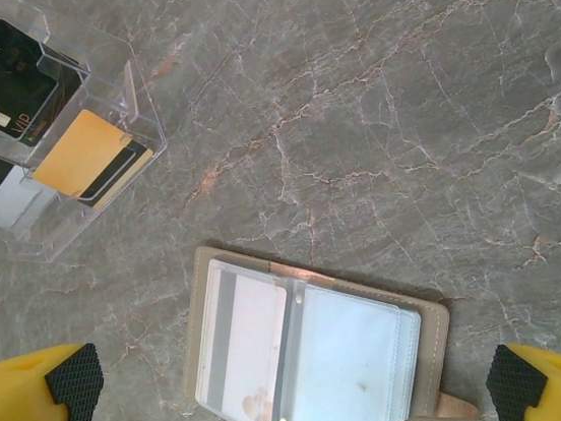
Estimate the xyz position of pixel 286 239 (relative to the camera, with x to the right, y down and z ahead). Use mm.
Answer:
(3, 17, 231)

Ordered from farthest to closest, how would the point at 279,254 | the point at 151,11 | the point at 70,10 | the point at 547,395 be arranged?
the point at 70,10, the point at 151,11, the point at 279,254, the point at 547,395

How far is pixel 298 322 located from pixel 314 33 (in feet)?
0.53

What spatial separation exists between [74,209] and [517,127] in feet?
1.15

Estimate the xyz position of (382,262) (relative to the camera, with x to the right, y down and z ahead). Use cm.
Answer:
(5.1, 2.6, 19.7)

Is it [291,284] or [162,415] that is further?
[162,415]

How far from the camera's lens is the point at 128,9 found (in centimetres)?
32.8

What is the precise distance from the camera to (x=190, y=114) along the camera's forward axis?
11.07 inches

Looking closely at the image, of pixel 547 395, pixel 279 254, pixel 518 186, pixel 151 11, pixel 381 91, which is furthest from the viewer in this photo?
pixel 151 11

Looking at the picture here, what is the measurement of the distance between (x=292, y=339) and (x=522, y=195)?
0.13 meters

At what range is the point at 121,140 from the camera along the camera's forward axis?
0.29 m

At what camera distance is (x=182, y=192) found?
0.28 meters

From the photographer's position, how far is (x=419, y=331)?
17.6 centimetres

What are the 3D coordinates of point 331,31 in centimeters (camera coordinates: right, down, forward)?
(2.8, -9.9, 21.8)

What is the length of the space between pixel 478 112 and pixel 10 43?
10.89 inches

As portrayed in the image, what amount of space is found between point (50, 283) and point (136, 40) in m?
0.24

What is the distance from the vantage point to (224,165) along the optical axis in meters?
0.26

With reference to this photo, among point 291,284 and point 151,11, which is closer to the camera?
point 291,284

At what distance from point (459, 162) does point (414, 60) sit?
0.182ft

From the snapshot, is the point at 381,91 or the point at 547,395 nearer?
the point at 547,395

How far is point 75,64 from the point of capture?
272 millimetres

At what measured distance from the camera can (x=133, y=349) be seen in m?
0.31

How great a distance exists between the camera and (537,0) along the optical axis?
0.531ft
